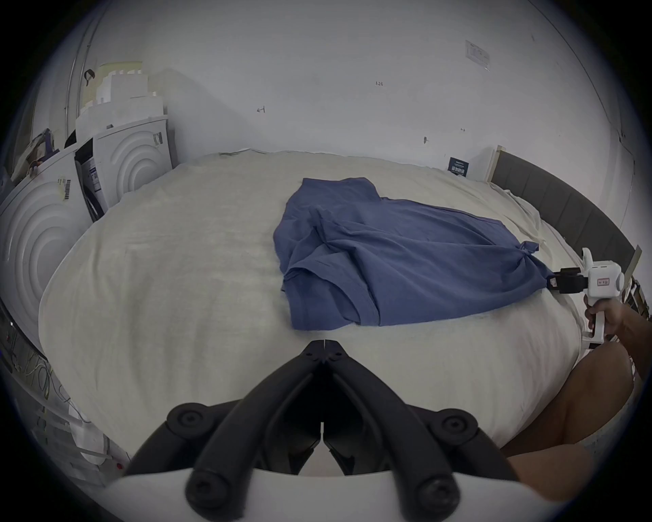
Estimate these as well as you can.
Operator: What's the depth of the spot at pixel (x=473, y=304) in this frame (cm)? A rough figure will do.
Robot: 20
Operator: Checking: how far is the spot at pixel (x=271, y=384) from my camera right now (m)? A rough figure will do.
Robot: 0.07
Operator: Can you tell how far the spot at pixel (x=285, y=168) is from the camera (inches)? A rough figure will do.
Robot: 24
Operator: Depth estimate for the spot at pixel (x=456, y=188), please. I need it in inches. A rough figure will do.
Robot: 25
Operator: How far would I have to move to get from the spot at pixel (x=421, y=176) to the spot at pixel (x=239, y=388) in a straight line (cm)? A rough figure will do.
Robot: 88
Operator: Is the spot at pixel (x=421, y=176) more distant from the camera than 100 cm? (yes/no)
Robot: No
